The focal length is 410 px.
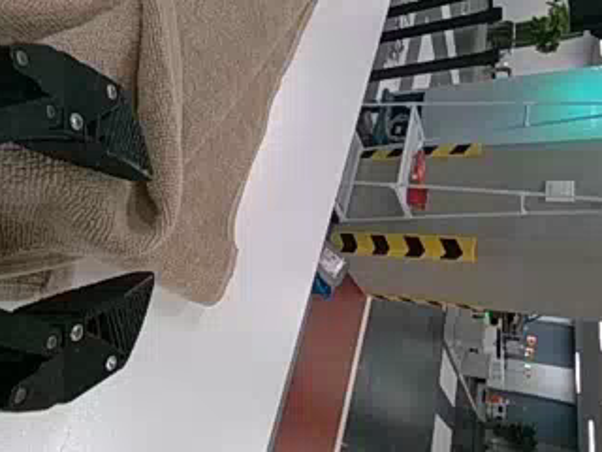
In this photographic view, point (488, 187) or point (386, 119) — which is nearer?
point (488, 187)

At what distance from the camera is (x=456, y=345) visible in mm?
6544

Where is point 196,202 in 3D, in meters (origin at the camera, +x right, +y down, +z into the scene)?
(-0.072, -0.016, 0.282)

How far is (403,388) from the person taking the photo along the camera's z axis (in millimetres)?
4217

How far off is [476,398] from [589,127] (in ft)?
33.371

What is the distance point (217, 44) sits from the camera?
0.288 metres

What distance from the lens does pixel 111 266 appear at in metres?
0.241

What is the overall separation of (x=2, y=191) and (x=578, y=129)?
2.533 metres

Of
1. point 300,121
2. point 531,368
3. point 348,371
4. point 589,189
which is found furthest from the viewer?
point 531,368

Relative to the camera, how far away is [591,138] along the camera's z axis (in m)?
2.056

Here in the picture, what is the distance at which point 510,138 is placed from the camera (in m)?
2.249

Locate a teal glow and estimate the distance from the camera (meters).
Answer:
(601,89), 2.205 meters

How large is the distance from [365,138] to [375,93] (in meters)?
0.442

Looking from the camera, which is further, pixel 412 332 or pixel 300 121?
pixel 412 332

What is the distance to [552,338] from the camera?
505.61 inches

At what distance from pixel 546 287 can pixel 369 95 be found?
1.647 metres

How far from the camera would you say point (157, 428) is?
274 mm

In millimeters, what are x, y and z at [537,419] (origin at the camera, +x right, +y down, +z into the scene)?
(7090, 5802, 12282)
